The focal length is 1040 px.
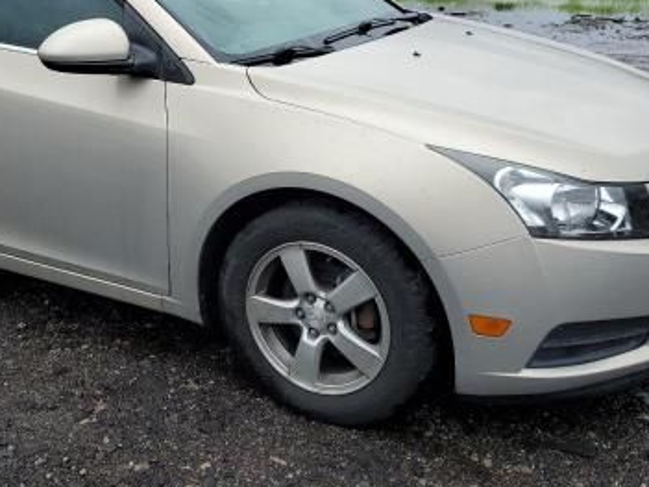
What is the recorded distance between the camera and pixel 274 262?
337cm

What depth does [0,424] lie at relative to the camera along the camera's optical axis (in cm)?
343

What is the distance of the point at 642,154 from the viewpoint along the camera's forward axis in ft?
10.6

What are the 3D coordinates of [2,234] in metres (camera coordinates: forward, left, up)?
(3.91, 1.24, 0.03)

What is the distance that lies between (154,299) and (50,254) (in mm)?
476

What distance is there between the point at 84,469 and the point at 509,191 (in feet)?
5.01

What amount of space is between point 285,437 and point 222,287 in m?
0.53

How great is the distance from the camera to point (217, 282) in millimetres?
3540

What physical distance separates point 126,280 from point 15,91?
2.66 feet

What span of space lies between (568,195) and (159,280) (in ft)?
4.63

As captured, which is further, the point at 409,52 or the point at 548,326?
the point at 409,52

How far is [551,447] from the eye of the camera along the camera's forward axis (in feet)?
11.2

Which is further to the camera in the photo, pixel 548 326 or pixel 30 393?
pixel 30 393

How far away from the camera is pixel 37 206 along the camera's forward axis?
377cm

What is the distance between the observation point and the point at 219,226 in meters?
3.42

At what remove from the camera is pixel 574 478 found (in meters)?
3.24

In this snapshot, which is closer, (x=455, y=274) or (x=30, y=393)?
(x=455, y=274)

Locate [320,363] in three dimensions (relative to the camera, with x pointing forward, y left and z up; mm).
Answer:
(3414, 15, -388)

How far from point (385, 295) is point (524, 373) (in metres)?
0.46

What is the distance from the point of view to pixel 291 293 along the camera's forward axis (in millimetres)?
3429

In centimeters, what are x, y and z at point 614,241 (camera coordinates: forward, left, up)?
(307, -83, 1)
